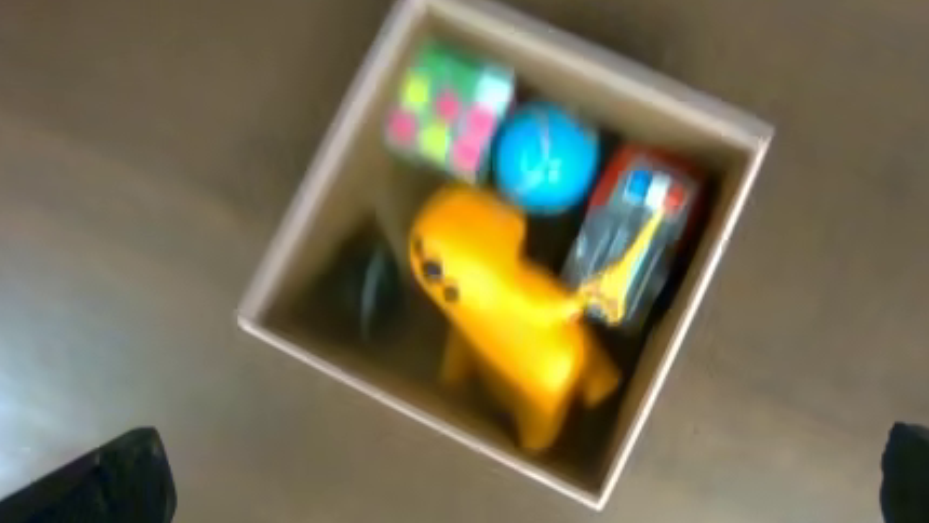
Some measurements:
### How far should the end effector advance along its axis to be level with the yellow toy near <504, 312>? (in centimeters)
23.2 cm

### Teleop check — nudging the hand 15 cm forward, would it still be short of the container near <325, 195>?
yes

### What direction, left or right, puts the gripper in line with the container near <325, 195>?
left

### what sideways move puts the gripper in line with the yellow toy near <504, 312>? (in centimeters)
left 0.3 cm

